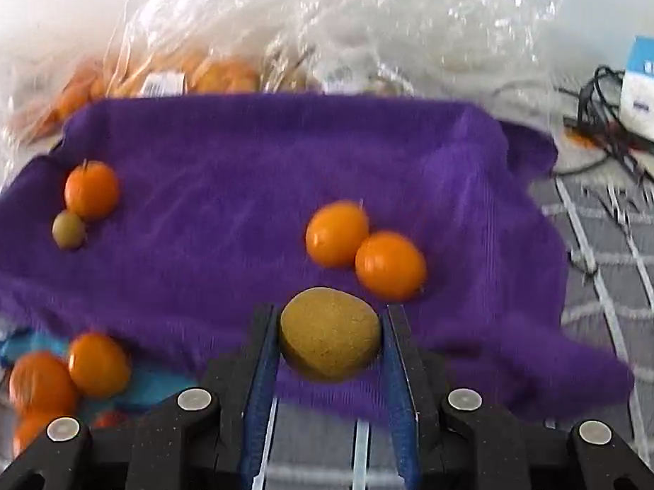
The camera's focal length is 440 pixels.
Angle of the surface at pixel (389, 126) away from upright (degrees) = 32
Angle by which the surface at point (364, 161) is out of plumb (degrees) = 88
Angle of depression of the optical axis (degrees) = 48
